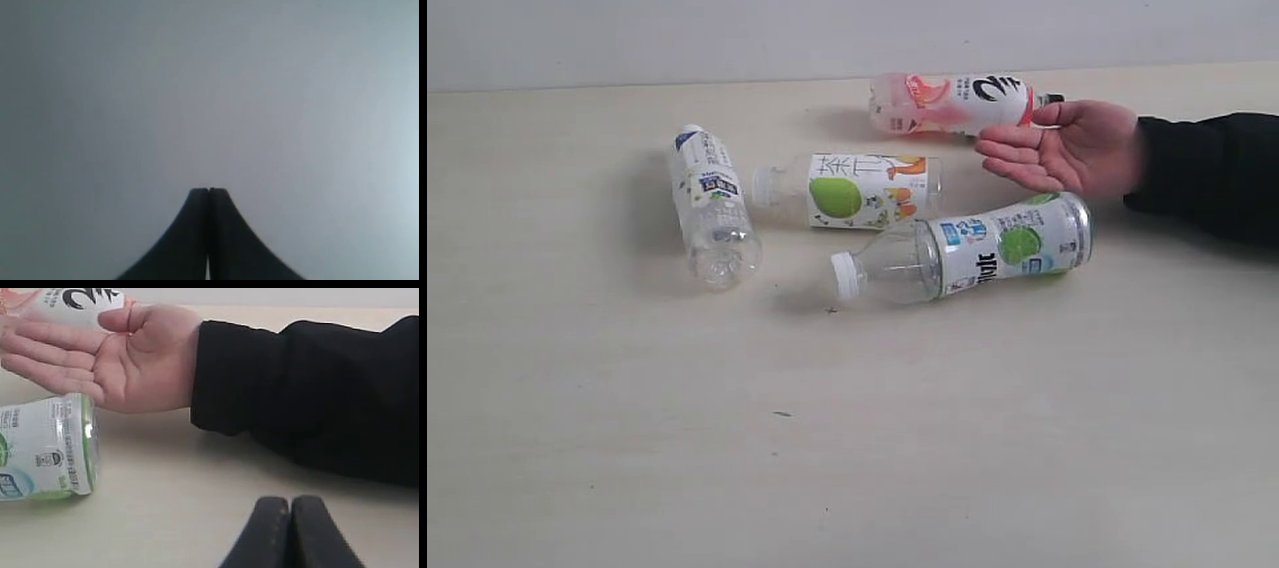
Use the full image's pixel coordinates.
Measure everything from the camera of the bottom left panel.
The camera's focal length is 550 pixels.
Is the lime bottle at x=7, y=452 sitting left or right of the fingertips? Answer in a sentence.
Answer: The answer is left.
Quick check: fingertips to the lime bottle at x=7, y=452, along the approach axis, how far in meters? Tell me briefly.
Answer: About 0.212 m along the axis.
